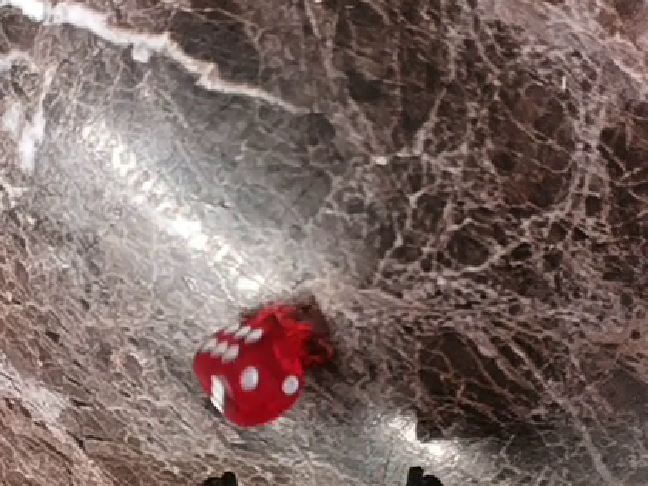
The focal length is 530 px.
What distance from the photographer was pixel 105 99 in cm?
10.8

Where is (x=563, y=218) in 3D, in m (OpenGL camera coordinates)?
(0.044, 0.004, -0.091)

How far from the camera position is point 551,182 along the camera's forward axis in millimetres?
90

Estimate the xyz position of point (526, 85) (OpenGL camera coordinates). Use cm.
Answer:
(3.6, 2.8, -8.7)

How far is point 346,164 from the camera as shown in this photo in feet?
0.323

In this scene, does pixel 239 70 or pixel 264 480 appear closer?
pixel 239 70

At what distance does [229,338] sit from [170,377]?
2.8 centimetres

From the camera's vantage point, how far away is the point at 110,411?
12.9 cm

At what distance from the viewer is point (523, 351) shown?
0.099 meters

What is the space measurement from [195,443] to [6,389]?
0.067m

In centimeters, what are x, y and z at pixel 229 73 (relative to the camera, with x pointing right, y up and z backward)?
(-1.9, 3.3, -10.0)

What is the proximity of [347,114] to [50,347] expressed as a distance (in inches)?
3.96

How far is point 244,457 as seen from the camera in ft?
0.399

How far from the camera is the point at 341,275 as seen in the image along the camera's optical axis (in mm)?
104

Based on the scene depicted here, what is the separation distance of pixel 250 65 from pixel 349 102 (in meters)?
0.021

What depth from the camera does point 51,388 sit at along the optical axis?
133 mm

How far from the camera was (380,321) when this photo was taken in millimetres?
105

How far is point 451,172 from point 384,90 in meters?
0.019

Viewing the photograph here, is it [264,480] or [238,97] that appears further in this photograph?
[264,480]
